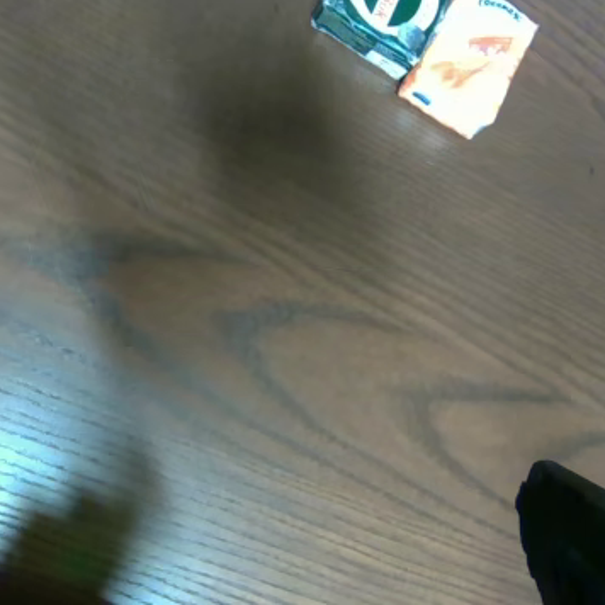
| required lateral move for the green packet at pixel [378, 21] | right |
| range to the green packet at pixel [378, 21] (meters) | 0.290 |
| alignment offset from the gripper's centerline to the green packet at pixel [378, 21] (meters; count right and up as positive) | (0.069, 0.077) |
